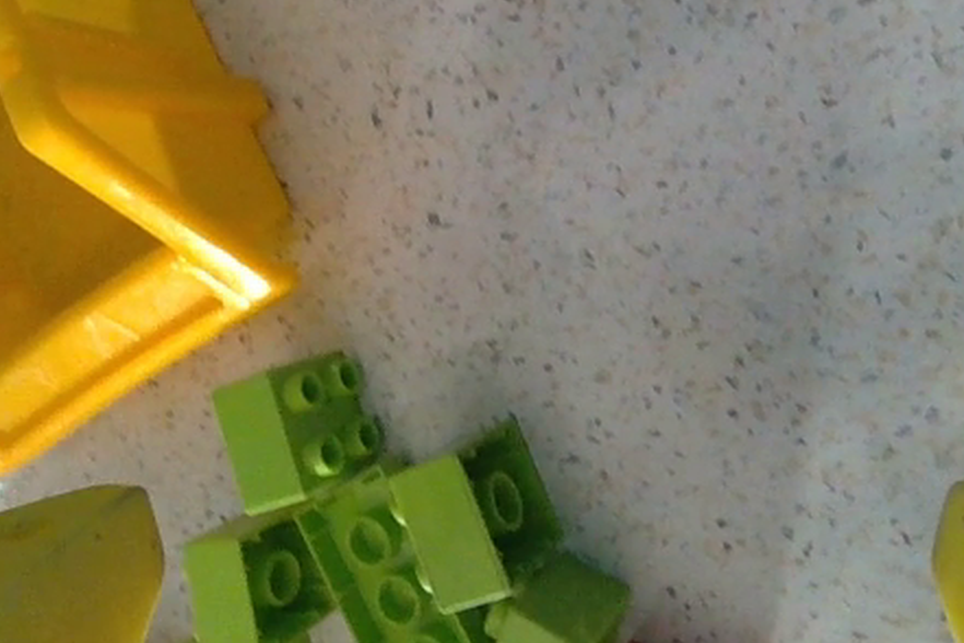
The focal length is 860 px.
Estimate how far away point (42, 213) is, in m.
0.270
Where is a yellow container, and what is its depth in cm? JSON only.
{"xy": [60, 202], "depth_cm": 26.7}
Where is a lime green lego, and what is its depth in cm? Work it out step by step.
Location: (298, 429)
Edge pixels: (228, 454), (361, 411)
Size in pixels = √((361 − 228)² + (454 − 411)²) = 140 px
Real size ≈ 3.5 cm
Depth = focal length × real size ÷ size in pixels = 860 × 3.5 ÷ 140 = 21.5 cm
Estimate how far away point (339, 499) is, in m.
0.223
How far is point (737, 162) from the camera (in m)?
0.190
